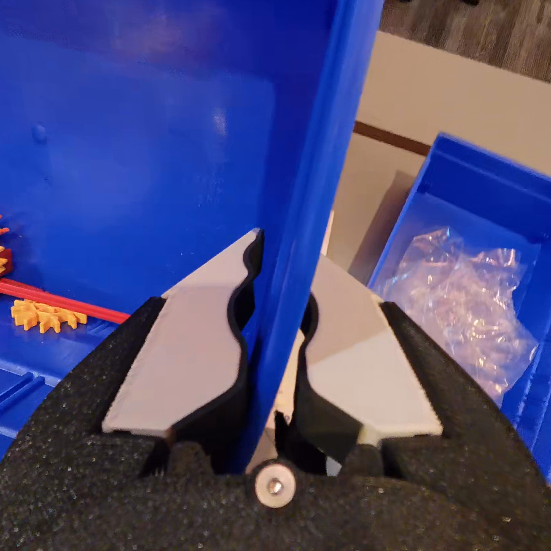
<question>How far is point (422, 141) beyond point (334, 173) as seen from the camera, in cm? Just the number.</question>
<answer>40.3</answer>
<question>distance point (213, 76) and point (24, 75)
(Unit: cm) Just the number.</question>
<answer>9.4</answer>
<question>Order point (213, 76) and point (330, 253) by distance to the camera: which is closest?</question>
<answer>point (213, 76)</answer>
